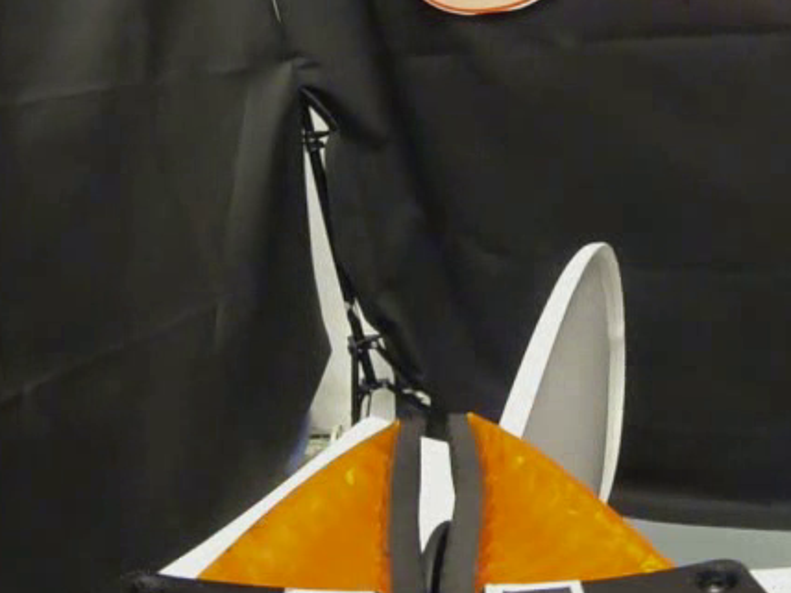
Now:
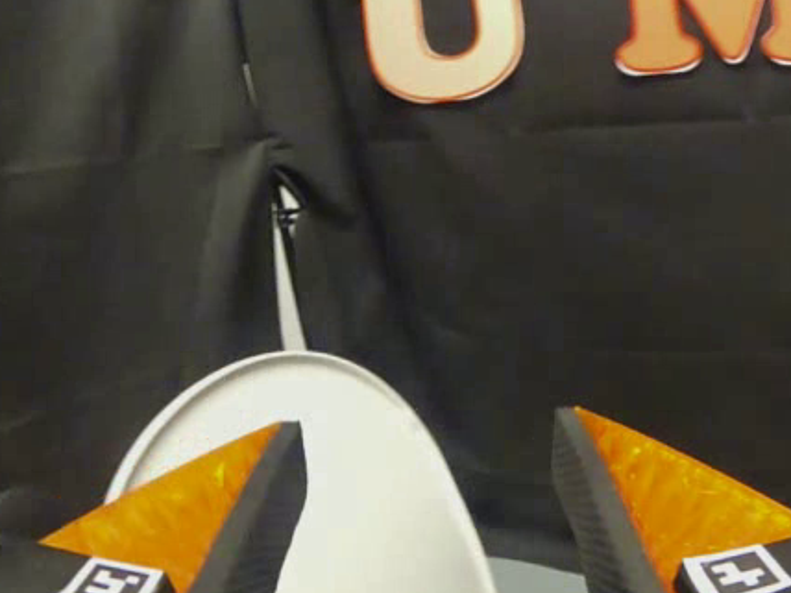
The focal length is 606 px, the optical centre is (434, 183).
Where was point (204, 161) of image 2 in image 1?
[230, 86]
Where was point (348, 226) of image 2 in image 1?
[380, 148]
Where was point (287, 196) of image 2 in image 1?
[316, 118]
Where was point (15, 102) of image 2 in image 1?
[30, 25]
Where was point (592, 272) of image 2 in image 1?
[644, 192]
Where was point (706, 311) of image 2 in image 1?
[760, 232]
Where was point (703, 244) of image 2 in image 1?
[758, 164]
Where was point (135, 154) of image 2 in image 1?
[159, 78]
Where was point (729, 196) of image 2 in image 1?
[784, 115]
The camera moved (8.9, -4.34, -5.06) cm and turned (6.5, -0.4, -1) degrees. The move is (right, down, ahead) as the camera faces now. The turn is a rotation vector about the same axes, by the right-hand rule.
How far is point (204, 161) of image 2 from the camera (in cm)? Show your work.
Match in image 1: (230, 86)
Lens distortion: too large to triangulate
Depth: about 118.3 cm
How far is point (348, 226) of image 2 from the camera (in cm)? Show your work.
Match in image 1: (380, 148)
Lens distortion: small
With the camera's turn undone = (380, 148) rotated by (-6.5, 0.4, 1) degrees = (384, 216)
Shift in x = 384 - 348 = 36 px
Pixels from centre = 384 - 434 = -50 px
Depth = (focal length * move right - pixels from centre * move ahead) / shift = (606 * 8.9 - (-50) * (-5.06)) / 36 = (5393.4 - 253) / 36 = 5140.4 / 36 = 142.8 cm
